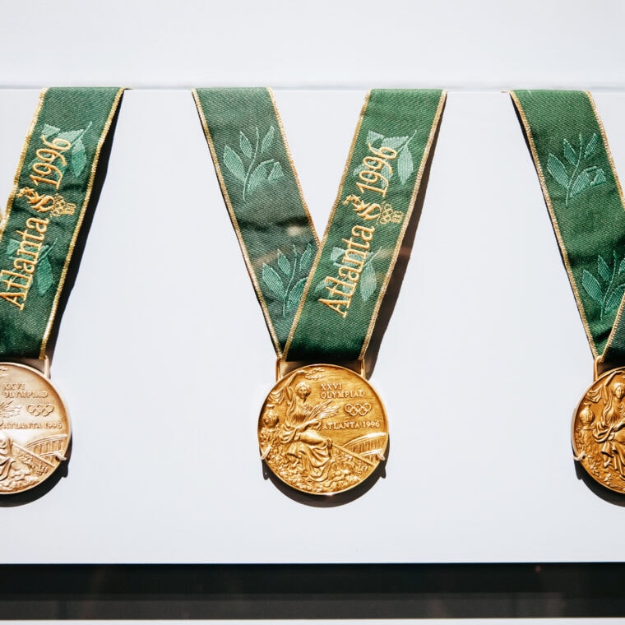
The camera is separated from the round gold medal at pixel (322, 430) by 51.3 cm.
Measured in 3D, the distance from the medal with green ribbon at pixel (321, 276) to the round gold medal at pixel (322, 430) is 8.3 cm.
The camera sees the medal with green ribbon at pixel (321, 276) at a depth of 51.6 cm.
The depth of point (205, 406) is 51.6 cm.
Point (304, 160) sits 51.9 cm from the camera.
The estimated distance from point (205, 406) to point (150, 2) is 22.6 cm.
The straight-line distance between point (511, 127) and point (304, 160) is 11.5 cm.
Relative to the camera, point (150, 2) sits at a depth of 53.0 cm.
